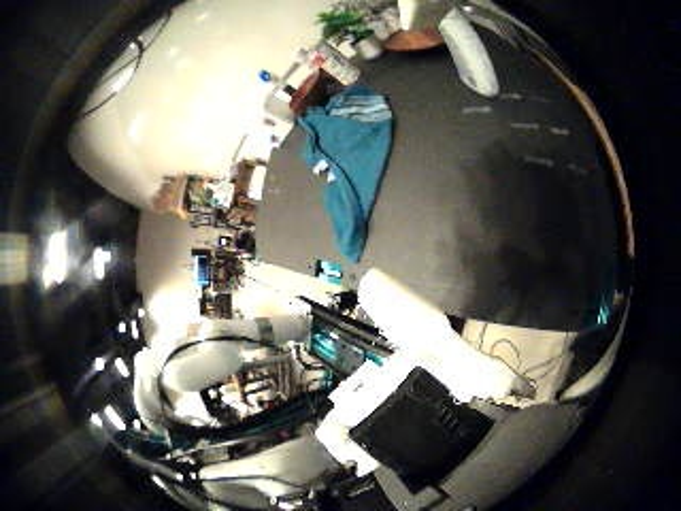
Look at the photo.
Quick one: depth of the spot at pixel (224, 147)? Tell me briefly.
1105 millimetres or so.
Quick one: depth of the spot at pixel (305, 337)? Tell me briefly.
483 millimetres or so.
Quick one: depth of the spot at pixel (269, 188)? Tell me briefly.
695 millimetres or so.
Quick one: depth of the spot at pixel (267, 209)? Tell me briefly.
676 millimetres or so.
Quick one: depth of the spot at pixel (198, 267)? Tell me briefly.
3459 millimetres or so.
